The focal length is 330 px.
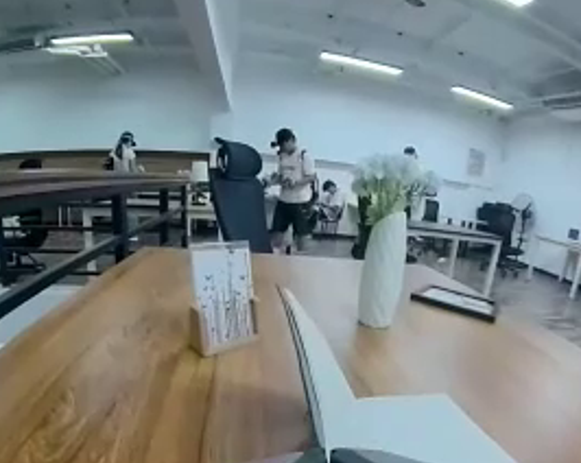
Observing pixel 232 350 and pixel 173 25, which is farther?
pixel 173 25

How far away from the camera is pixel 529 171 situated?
17.962 ft

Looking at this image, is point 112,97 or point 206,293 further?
point 112,97

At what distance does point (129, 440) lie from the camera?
9.61 inches

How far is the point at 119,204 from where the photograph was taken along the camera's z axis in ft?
3.79

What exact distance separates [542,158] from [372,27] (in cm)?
388.7

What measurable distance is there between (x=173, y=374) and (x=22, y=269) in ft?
10.77

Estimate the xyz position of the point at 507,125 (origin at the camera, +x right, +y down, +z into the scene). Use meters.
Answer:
(4.346, -2.336, 5.948)

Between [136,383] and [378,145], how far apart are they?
5.88m

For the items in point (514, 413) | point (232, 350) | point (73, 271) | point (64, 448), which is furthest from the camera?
point (73, 271)

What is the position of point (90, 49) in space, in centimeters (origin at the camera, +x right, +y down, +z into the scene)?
(-294.4, -278.0, 439.9)

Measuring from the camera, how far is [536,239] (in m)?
4.90

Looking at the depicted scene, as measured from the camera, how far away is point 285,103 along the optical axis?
555.9cm

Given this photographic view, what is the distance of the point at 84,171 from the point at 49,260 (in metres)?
2.82

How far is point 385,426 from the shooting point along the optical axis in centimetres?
27.0

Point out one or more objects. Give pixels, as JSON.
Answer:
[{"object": "cover", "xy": [313, 374]}]

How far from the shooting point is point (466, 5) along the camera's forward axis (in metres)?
3.36

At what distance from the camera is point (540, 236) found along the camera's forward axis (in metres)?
4.58
